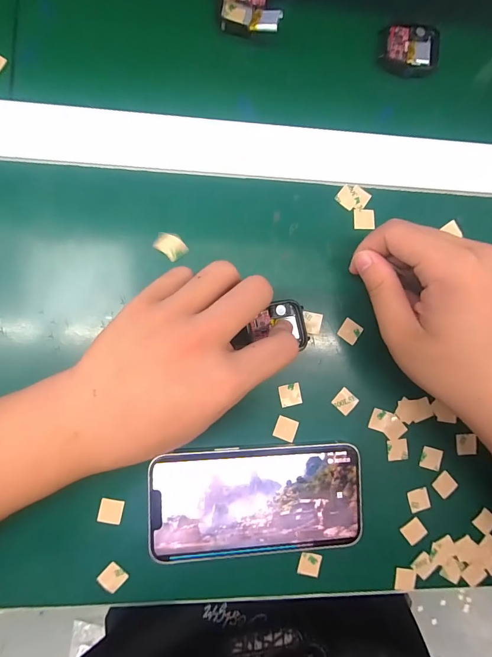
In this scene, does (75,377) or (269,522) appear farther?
(269,522)

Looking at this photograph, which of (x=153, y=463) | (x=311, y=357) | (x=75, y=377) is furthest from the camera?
(x=311, y=357)

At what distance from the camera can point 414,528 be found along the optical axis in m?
0.245

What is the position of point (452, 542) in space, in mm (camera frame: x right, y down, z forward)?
(154, 159, 247)

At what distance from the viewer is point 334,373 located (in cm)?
24.4

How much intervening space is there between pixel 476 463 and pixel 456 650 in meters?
1.217

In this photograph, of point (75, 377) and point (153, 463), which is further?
point (153, 463)

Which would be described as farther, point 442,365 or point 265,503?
point 265,503

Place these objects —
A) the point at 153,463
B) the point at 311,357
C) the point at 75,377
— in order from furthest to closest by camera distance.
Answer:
the point at 311,357 → the point at 153,463 → the point at 75,377

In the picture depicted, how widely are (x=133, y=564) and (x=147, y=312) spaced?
6.98 inches

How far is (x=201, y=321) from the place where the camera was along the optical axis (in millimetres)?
168

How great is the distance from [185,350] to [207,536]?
0.141m

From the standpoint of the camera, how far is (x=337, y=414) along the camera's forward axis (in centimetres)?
24.2

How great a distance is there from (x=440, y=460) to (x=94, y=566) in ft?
0.842

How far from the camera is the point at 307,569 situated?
23.7 centimetres

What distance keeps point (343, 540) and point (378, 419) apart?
0.287 feet

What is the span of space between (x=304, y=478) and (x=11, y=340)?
22.0 cm

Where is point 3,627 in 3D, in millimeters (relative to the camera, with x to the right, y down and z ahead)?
(-676, 831, 926)

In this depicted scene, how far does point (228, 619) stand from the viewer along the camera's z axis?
24.5 centimetres

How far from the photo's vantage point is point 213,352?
0.165 metres

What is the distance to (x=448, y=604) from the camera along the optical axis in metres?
1.023

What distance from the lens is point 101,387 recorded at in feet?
0.553

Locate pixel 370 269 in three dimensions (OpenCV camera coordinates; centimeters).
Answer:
(7.9, -3.8, 21.1)
